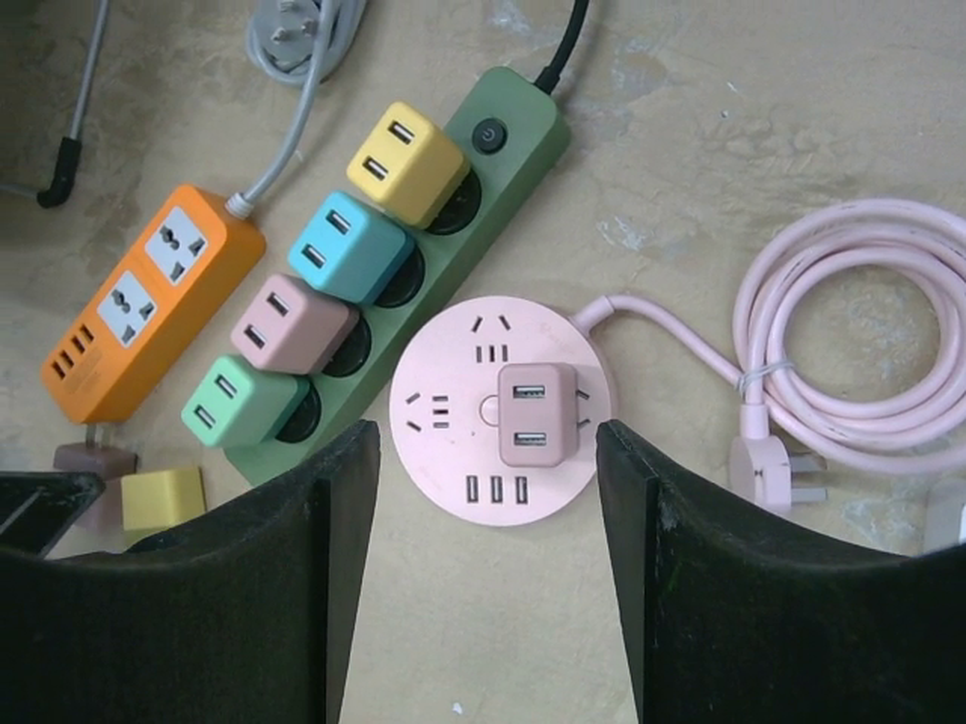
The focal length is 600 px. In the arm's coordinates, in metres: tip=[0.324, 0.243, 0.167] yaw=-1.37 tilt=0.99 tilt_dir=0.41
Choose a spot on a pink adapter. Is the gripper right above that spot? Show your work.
Pink adapter: pixel (533, 418)
Spot straight below the gripper: (552, 423)
Offset right in the image ≈ -0.007 m
Offset up in the image ≈ 0.002 m
Image right, in the arm's axes = (cos(yaw), sin(yaw)) = (cos(-1.37), sin(-1.37)) = (0.199, -0.980)
Image up, in the arm's axes = (-sin(yaw), cos(yaw)) = (0.980, 0.199)
Move = offset right × image right + offset up × image up = -0.007 × (0.199, -0.980) + 0.002 × (0.980, 0.199) = (0.001, 0.007) m
Goal = tip + move = (0.324, 0.243) + (0.001, 0.007) = (0.325, 0.250) m
Length of the move = √(0.001² + 0.007²) = 0.007 m
Lined up (within 0.02 m)? 0.007 < 0.02, so yes
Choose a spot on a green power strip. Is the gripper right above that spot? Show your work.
Green power strip: pixel (513, 128)
Spot straight below the gripper: (552, 423)
Offset right in the image ≈ -0.025 m
Offset up in the image ≈ 0.137 m
Image right, in the arm's axes = (cos(yaw), sin(yaw)) = (cos(-1.37), sin(-1.37)) = (0.199, -0.980)
Image up, in the arm's axes = (-sin(yaw), cos(yaw)) = (0.980, 0.199)
Move = offset right × image right + offset up × image up = -0.025 × (0.199, -0.980) + 0.137 × (0.980, 0.199) = (0.129, 0.052) m
Goal = tip + move = (0.324, 0.243) + (0.129, 0.052) = (0.453, 0.295) m
Length of the move = √(0.129² + 0.052²) = 0.139 m
Lined up (within 0.02 m)? 0.139 ≥ 0.02, so no
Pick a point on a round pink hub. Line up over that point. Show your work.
Round pink hub: pixel (430, 415)
Spot straight below the gripper: (552, 423)
Offset right in the image ≈ -0.068 m
Offset up in the image ≈ 0.003 m
Image right, in the arm's axes = (cos(yaw), sin(yaw)) = (cos(-1.37), sin(-1.37)) = (0.199, -0.980)
Image up, in the arm's axes = (-sin(yaw), cos(yaw)) = (0.980, 0.199)
Move = offset right × image right + offset up × image up = -0.068 × (0.199, -0.980) + 0.003 × (0.980, 0.199) = (-0.011, 0.067) m
Goal = tip + move = (0.324, 0.243) + (-0.011, 0.067) = (0.313, 0.310) m
Length of the move = √((-0.011)² + 0.067²) = 0.068 m
Lined up to begin with (within 0.02 m)? 0.068 ≥ 0.02, so no
